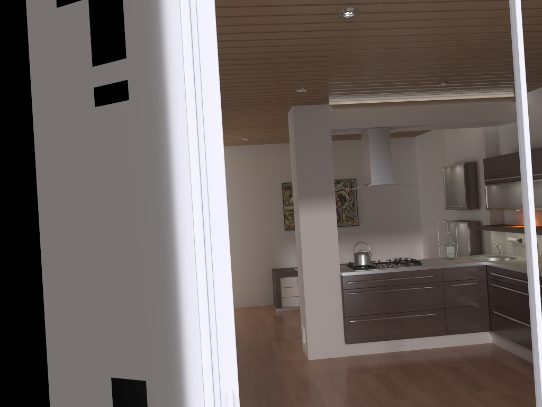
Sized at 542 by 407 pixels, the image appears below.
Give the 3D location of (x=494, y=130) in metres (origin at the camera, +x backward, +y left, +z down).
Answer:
(-5.71, -2.71, -0.89)

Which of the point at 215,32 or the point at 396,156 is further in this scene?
the point at 396,156

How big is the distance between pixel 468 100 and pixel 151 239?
4.69m

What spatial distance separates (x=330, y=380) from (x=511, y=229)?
8.30 feet

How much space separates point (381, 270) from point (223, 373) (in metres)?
3.72

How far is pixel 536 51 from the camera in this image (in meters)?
3.58

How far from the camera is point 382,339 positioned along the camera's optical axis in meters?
4.97

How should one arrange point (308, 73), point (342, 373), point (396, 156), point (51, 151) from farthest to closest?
point (396, 156) → point (342, 373) → point (308, 73) → point (51, 151)

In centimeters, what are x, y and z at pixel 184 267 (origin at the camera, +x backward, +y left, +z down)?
(-147, 27, 20)

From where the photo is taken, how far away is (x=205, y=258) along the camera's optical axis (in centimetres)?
148

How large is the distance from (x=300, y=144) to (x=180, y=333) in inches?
147

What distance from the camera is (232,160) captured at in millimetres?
7862

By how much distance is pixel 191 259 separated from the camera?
1.47m

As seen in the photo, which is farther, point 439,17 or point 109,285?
point 439,17

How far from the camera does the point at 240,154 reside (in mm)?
7874

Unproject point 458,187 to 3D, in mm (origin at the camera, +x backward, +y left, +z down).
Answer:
(-6094, -2436, -210)

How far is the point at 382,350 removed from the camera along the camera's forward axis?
505 cm

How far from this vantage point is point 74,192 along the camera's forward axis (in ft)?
4.73

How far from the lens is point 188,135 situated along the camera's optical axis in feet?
4.86

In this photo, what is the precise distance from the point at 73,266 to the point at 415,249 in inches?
291

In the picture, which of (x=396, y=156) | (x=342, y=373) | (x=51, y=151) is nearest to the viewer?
(x=51, y=151)

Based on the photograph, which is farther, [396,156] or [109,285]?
[396,156]

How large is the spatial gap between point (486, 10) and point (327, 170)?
98.4 inches
